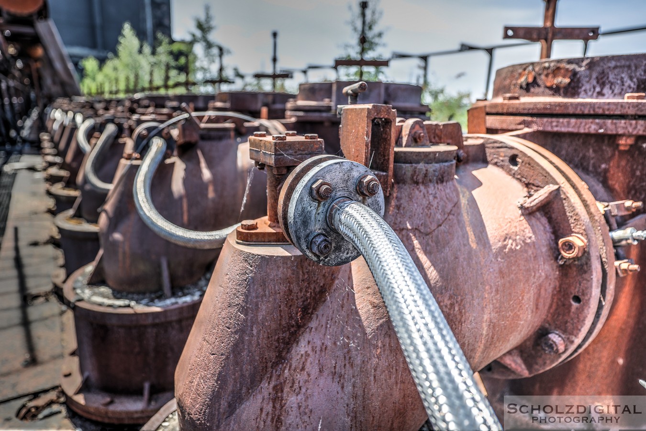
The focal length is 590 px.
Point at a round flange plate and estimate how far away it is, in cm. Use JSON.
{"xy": [316, 210], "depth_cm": 95.2}
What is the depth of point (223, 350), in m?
1.05
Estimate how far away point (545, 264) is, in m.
1.26
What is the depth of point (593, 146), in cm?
136.0
